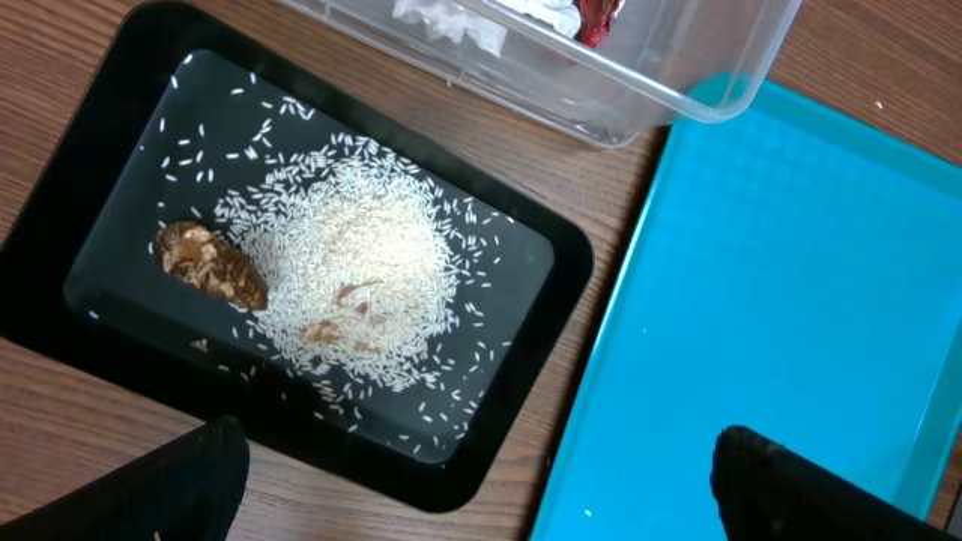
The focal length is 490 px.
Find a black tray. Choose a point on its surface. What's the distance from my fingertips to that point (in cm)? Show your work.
Where the fingertips would meet: pixel (477, 444), depth ≈ 9.5 cm
Black tray: pixel (98, 313), depth ≈ 27.3 cm
Ahead = object depth - fingertip depth = 27.3 - 9.5 = 17.8 cm
Right of the fingertips ≈ -21.6 cm
Down from the fingertips ≈ -1.0 cm
Straight-line distance = sqrt(ahead^2 + right^2 + down^2) = sqrt(17.8^2 + (-21.6)^2 + (-1.0)^2) = 28.0 cm
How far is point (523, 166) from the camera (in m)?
0.310
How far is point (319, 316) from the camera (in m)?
0.291
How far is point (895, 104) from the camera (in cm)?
35.4
